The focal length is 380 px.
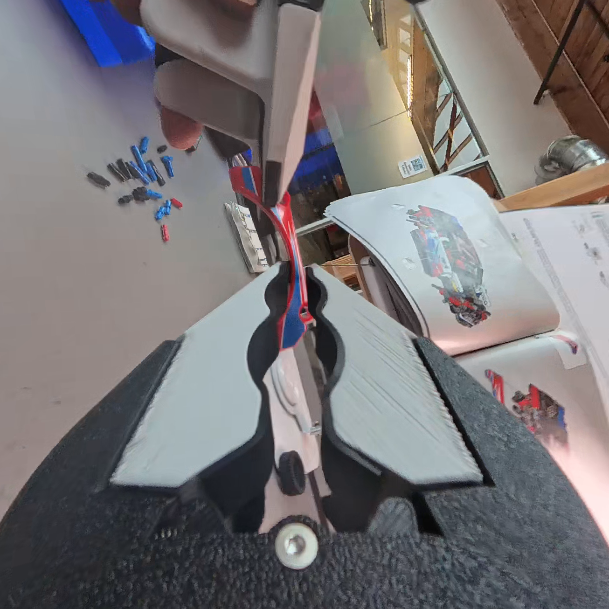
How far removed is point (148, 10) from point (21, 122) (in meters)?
0.142

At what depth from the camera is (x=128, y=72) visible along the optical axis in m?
0.365

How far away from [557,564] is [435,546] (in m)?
0.019

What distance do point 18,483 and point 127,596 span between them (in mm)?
142

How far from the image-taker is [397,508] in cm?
5.9

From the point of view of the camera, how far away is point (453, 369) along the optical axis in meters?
0.088

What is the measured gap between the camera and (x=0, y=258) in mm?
173

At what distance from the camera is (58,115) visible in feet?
0.803

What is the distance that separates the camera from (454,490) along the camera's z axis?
63 mm

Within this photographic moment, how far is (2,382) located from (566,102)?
200.87 inches

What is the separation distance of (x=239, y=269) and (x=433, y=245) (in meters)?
0.238

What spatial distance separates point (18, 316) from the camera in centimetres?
17.2

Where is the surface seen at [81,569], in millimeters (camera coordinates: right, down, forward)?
(-31, 37, 52)

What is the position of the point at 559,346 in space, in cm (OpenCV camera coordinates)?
(27.9, 4.6, 41.3)

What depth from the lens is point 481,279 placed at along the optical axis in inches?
16.62

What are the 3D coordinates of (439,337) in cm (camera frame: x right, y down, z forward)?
(13.4, 3.3, 37.4)

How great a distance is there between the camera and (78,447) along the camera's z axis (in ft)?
0.225
